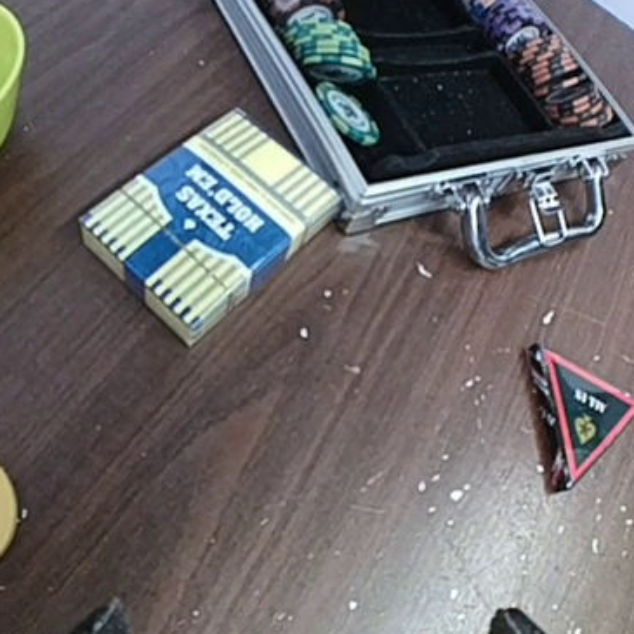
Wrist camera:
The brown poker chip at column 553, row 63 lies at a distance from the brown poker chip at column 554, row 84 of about fourteen millimetres.
